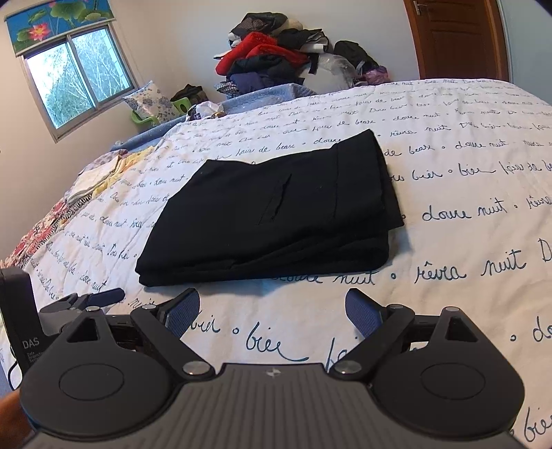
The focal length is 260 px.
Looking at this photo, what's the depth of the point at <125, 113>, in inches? Roughly 80.4 inches
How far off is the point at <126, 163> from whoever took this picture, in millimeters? Roughly 1036 millimeters
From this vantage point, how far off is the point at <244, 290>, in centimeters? Roughly 22.2 centimeters
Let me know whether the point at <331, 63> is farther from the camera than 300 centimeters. No
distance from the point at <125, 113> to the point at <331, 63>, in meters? Roughly 1.957 meters
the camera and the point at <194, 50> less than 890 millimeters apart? No
